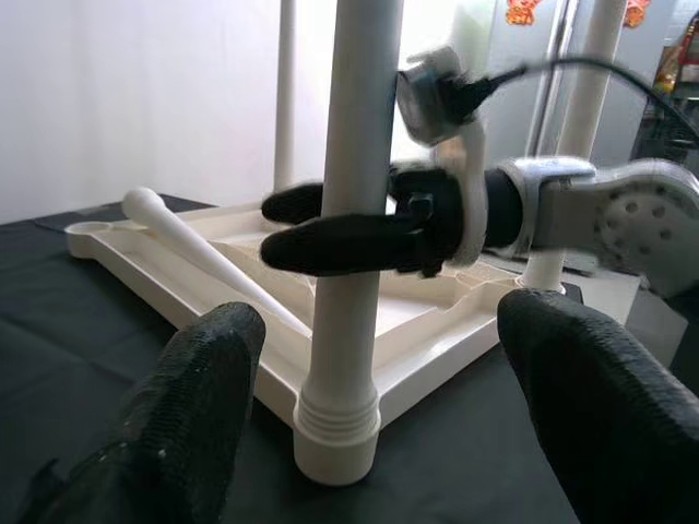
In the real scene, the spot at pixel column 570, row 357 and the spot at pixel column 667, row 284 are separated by 0.226 m, point to point.
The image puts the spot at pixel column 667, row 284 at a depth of 0.249 m.
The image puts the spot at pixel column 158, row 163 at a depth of 0.830 m.
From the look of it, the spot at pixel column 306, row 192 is 0.281 m from the camera.
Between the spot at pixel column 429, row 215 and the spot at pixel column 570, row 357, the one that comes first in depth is the spot at pixel column 570, row 357.
